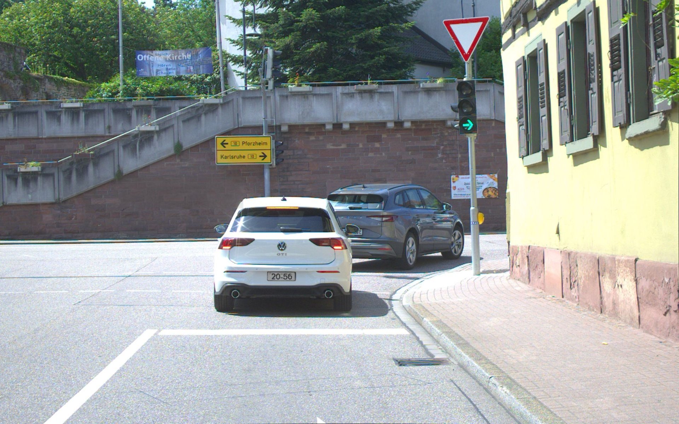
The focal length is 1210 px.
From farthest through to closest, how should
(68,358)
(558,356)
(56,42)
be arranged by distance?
1. (56,42)
2. (68,358)
3. (558,356)

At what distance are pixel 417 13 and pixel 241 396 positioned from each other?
4303 centimetres

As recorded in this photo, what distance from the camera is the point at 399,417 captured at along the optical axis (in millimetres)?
8127

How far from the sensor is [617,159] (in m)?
12.4

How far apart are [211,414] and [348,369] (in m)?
2.26

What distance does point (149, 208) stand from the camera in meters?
43.8

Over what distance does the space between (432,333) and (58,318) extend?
14.6ft

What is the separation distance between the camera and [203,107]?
4336cm

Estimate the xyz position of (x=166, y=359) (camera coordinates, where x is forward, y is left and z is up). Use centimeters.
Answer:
(1092, 153, -136)

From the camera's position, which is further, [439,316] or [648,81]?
[439,316]

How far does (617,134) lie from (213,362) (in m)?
4.78

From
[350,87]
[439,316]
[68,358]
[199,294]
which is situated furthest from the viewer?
[350,87]

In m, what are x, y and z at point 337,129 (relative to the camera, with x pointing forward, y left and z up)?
(43.88, 0.01, 2.81)

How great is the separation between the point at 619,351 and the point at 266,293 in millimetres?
5603

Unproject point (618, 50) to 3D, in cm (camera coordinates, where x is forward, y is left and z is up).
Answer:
(1217, -282, 157)

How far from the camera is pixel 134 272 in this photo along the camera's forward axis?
22.2m

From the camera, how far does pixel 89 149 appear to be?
1827 inches

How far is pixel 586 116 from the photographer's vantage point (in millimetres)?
13822

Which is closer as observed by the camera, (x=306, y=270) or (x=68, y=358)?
(x=68, y=358)

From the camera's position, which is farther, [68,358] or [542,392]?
[68,358]

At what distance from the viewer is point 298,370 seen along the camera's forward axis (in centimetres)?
1025

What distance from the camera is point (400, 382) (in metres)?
9.66

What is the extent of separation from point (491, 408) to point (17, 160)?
132ft
